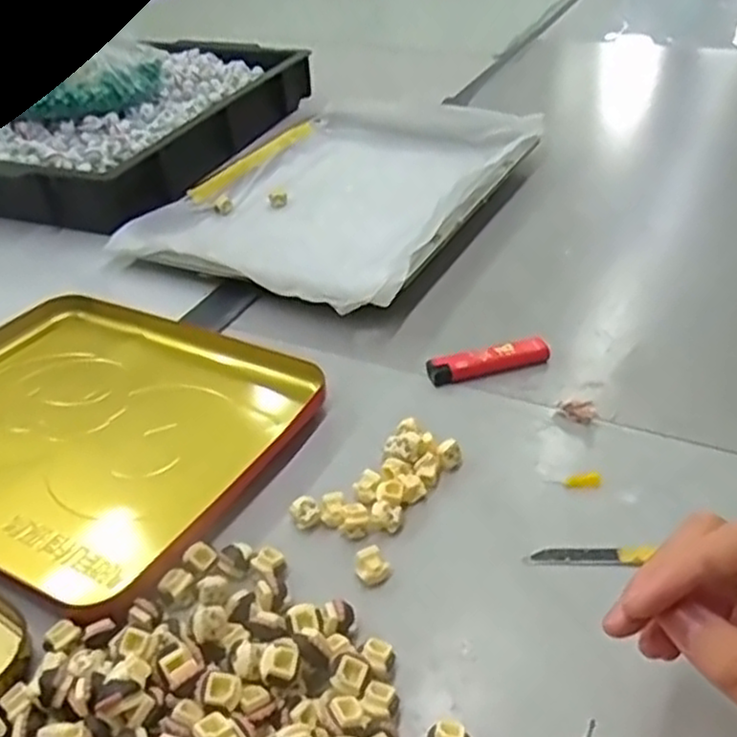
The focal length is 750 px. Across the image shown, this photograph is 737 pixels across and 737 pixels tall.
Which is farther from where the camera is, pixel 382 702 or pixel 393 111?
pixel 393 111

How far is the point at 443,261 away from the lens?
56.8 cm

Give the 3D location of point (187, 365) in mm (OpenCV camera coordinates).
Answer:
(-118, -2, 486)

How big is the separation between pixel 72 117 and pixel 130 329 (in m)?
0.318

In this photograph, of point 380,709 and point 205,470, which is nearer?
point 380,709

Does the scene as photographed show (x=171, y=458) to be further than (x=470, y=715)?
Yes

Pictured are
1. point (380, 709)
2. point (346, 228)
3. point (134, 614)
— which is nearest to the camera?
point (380, 709)

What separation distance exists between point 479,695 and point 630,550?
0.350 ft

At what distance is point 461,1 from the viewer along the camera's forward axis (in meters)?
1.779

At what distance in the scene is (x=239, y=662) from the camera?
29.8 centimetres

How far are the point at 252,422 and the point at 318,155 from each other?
0.421 metres

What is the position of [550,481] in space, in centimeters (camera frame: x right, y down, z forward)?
(9.8, 6.1, 40.0)

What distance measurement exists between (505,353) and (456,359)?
0.032m

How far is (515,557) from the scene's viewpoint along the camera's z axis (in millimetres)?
362

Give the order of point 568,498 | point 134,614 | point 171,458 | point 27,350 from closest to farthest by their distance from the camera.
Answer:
point 134,614
point 568,498
point 171,458
point 27,350

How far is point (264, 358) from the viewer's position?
474 mm

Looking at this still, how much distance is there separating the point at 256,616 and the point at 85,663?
0.072 m

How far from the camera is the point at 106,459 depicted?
0.432m

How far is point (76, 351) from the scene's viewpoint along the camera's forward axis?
0.516 meters

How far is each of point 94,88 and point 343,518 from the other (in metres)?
0.549

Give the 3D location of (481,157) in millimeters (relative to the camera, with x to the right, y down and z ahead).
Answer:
(109, -204, 721)

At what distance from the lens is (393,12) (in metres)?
1.817

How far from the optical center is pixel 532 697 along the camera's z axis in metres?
0.306
